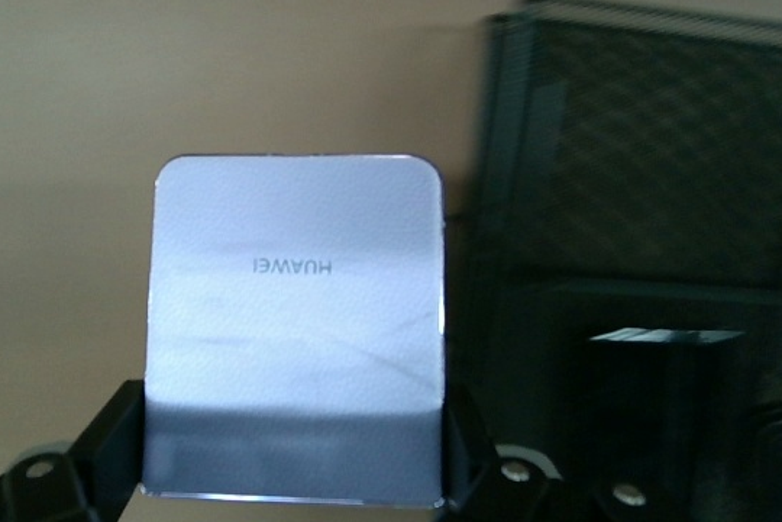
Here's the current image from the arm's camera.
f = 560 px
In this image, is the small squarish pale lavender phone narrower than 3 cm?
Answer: no
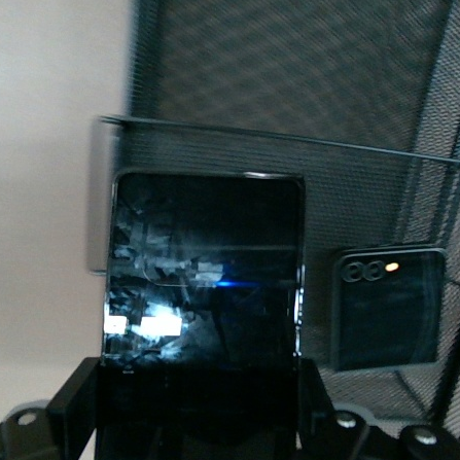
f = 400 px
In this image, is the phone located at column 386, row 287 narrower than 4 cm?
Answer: no
